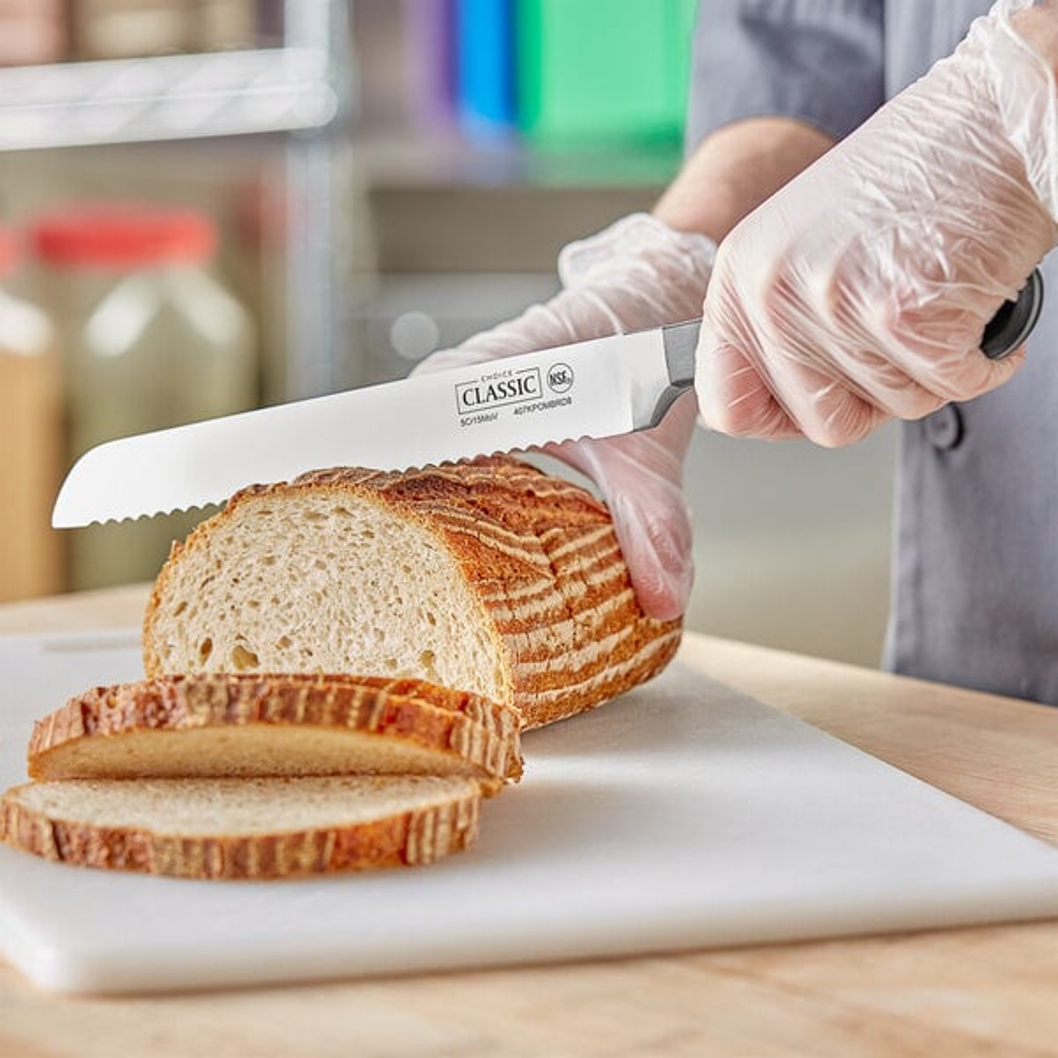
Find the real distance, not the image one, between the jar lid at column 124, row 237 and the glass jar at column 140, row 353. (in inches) about 2.7 inches
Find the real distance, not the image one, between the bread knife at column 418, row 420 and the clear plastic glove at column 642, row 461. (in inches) about 4.4 inches
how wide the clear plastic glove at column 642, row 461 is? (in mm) about 102 millimetres
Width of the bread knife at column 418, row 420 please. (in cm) about 2.9 centimetres
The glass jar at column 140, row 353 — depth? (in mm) about 1642 millimetres
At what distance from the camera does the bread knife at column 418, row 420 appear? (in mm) about 922 millimetres
